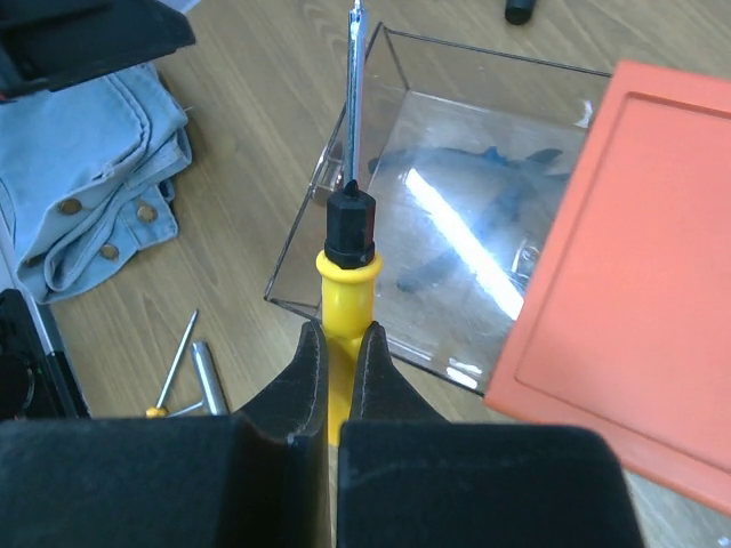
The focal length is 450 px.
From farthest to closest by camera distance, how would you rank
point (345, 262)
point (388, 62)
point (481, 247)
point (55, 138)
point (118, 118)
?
point (55, 138)
point (118, 118)
point (481, 247)
point (388, 62)
point (345, 262)

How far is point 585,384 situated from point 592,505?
6.74 inches

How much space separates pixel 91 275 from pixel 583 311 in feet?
1.429

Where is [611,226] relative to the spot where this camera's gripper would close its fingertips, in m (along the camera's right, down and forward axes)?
(0.108, -0.041, 0.038)

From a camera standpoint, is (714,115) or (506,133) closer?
(714,115)

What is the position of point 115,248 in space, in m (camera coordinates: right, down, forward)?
(-0.240, -0.027, 0.423)

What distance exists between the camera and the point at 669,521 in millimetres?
288

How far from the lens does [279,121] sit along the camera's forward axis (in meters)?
0.410

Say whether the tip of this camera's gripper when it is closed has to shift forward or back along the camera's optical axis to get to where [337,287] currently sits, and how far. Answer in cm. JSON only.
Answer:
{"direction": "back", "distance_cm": 2.2}

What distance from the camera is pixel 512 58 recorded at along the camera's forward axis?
0.219 metres

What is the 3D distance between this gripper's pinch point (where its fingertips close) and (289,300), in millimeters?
109

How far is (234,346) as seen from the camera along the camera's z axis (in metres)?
0.391

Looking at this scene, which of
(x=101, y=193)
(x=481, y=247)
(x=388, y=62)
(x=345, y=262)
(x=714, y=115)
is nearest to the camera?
(x=345, y=262)

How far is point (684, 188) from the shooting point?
181 millimetres

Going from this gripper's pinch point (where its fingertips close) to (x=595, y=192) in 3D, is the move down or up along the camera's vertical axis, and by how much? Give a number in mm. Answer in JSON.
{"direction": "up", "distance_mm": 56}

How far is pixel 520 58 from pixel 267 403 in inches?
8.12

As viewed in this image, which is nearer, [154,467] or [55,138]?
[154,467]

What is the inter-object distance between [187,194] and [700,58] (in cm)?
43.3

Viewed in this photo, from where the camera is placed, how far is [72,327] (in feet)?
1.454

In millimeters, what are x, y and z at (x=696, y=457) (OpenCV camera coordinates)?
(125, 69, 169)

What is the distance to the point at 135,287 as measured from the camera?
1.407ft

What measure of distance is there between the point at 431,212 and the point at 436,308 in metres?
0.077

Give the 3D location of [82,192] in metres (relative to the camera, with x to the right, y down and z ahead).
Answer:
(-0.241, -0.071, 0.375)

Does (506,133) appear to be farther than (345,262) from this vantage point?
Yes

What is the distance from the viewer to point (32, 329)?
45.2cm

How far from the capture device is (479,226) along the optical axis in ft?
1.139

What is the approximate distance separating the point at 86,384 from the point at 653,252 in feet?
1.561
